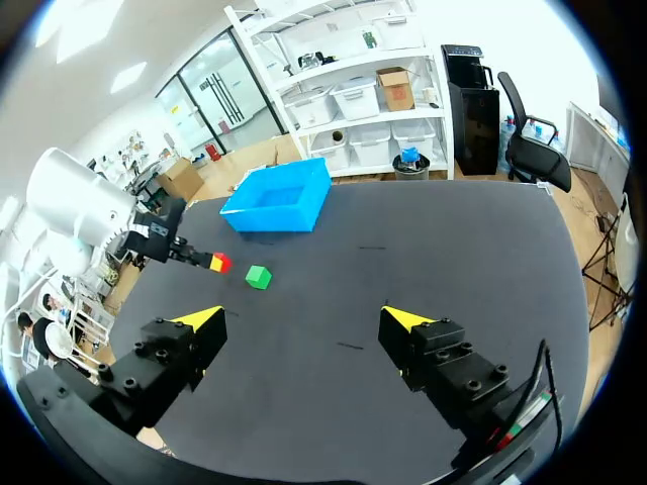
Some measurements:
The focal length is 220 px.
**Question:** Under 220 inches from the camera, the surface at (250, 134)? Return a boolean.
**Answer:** true

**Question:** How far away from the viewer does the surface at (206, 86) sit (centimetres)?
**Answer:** 290.0 centimetres

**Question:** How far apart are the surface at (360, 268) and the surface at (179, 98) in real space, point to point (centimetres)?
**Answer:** 493.3 centimetres

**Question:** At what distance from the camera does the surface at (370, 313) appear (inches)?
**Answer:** 10.5 inches

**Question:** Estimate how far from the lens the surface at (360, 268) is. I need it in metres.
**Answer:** 0.321 metres

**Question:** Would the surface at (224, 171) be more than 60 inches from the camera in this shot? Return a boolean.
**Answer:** true

